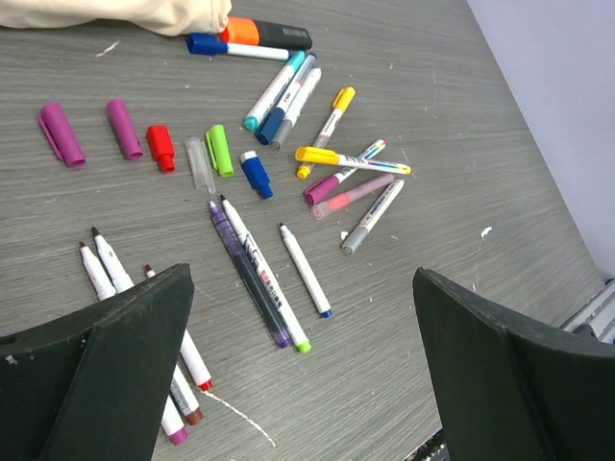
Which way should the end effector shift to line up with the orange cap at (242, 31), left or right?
Left
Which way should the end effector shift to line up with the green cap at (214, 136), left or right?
Left
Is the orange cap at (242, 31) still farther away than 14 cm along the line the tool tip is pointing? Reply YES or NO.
YES
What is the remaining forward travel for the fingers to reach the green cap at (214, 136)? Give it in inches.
About 6.4 in
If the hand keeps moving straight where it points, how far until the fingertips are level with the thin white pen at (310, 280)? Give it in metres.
About 0.079 m
